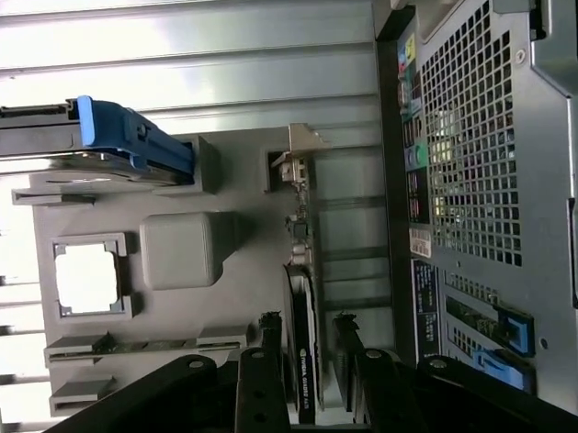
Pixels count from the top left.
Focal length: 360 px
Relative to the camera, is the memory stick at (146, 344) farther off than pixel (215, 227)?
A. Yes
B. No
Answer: A
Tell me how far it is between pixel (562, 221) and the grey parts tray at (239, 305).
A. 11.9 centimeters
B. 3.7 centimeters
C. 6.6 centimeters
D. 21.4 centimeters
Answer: D
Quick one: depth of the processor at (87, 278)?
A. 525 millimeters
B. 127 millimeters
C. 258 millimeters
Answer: C
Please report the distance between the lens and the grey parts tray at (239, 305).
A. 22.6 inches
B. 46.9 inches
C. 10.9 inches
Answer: C
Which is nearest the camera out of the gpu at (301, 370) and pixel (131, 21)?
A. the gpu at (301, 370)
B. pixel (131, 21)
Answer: A
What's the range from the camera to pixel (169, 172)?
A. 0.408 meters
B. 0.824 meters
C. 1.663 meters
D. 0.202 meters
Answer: D
